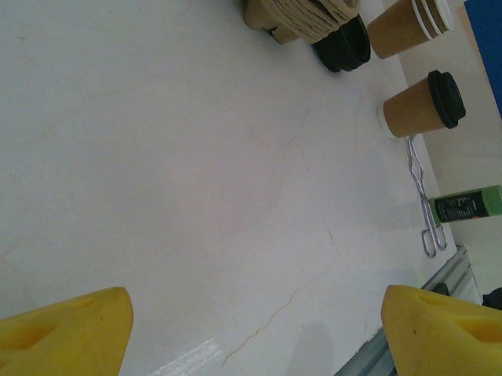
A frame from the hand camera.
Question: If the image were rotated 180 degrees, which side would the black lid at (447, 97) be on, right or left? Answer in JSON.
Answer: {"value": "left"}

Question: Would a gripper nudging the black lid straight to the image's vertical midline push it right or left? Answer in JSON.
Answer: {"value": "left"}

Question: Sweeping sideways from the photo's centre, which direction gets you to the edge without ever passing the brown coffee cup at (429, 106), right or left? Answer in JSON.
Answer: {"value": "left"}

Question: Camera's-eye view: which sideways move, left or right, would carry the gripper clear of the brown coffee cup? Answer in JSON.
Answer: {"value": "left"}

